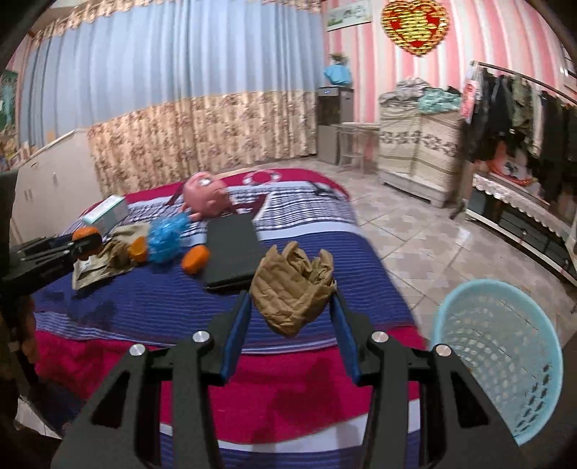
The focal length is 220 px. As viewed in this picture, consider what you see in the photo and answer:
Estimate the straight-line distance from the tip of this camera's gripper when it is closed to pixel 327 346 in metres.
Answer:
0.087

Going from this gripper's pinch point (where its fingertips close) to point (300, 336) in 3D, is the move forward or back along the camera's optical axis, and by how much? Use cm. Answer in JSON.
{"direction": "forward", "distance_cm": 6.3}

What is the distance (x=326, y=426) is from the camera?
0.123 metres

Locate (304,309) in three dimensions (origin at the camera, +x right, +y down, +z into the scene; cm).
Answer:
(0.8, 3.7, 10.9)

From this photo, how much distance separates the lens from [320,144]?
276.4 centimetres

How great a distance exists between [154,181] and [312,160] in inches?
78.27

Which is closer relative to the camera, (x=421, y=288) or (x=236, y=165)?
(x=421, y=288)

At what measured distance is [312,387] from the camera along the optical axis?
15.1cm

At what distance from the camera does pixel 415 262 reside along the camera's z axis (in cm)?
103.3

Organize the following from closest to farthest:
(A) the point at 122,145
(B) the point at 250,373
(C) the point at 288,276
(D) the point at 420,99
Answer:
(C) the point at 288,276 < (B) the point at 250,373 < (D) the point at 420,99 < (A) the point at 122,145

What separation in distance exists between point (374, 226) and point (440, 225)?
552 millimetres

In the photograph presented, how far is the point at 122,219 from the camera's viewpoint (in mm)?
410

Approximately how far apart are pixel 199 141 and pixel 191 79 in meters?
0.740

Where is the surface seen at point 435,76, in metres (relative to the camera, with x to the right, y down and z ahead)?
(1.437, -1.577, 1.393)

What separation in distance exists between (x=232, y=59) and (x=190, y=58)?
1.586 feet

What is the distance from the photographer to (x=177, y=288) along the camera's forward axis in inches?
9.82

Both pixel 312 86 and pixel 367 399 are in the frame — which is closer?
pixel 367 399

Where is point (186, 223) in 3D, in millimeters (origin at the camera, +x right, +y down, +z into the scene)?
(-161, -21, 325)

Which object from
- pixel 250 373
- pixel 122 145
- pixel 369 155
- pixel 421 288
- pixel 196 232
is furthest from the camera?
pixel 369 155

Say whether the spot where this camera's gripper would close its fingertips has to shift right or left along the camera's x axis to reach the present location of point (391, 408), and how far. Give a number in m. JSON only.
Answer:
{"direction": "right", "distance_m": 0.026}

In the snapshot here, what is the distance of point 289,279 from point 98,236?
0.768 feet

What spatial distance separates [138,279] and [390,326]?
32.6 centimetres

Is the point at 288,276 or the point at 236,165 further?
the point at 236,165

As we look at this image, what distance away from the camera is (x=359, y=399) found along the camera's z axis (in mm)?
138

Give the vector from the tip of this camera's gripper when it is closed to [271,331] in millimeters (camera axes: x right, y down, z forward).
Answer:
(-18, 54, 69)

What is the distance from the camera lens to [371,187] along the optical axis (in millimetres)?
1983

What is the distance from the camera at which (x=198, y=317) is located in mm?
212
